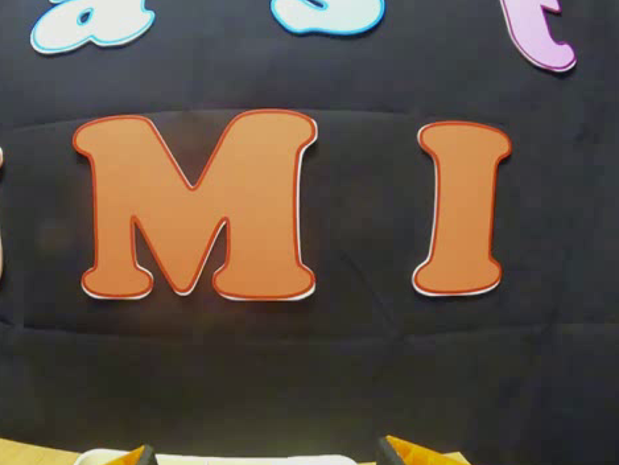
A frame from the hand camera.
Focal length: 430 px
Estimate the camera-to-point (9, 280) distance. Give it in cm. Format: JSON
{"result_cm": 60.2}

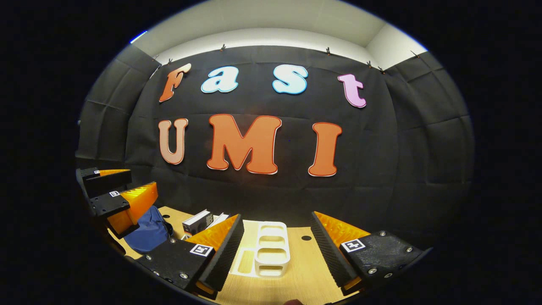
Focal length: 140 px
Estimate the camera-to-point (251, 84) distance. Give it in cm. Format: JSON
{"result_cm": 65.8}

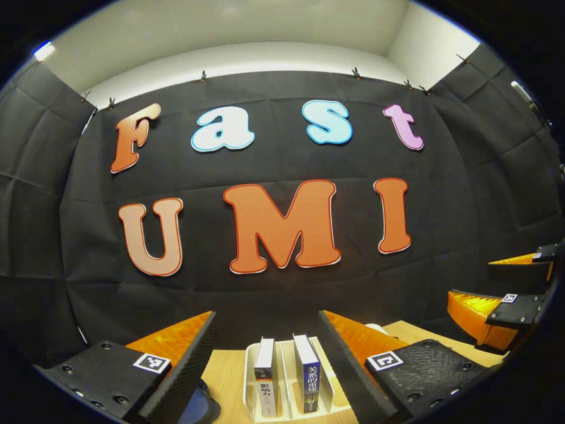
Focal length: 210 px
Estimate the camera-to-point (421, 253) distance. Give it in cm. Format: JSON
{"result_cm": 71.2}

